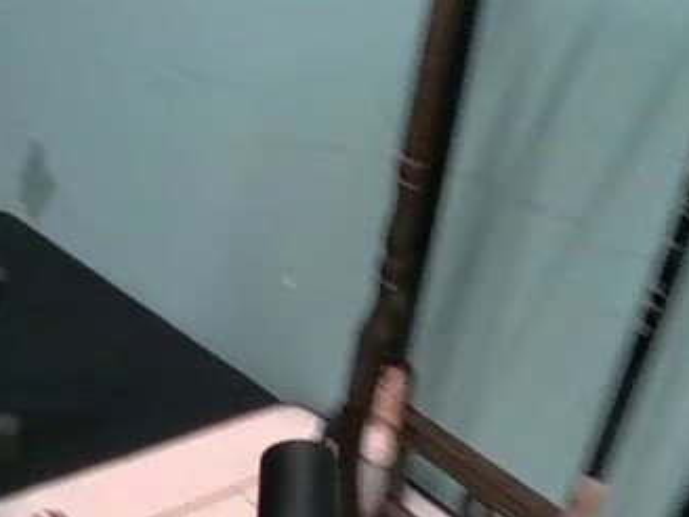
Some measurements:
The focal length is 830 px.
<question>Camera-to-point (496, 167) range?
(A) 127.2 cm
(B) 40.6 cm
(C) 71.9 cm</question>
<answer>B</answer>
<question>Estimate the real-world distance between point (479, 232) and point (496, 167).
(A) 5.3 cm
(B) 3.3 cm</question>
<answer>B</answer>
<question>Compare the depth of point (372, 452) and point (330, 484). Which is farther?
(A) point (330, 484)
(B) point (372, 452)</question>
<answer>B</answer>
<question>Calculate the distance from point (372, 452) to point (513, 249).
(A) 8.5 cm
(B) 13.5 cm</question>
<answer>B</answer>
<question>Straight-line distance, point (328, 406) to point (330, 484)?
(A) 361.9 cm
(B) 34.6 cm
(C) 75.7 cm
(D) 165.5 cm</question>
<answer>B</answer>
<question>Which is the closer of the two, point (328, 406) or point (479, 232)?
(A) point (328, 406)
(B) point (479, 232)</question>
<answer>B</answer>
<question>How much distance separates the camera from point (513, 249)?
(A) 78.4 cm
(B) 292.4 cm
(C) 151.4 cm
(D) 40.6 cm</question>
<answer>D</answer>
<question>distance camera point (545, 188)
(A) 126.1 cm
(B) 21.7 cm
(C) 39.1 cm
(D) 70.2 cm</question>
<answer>C</answer>
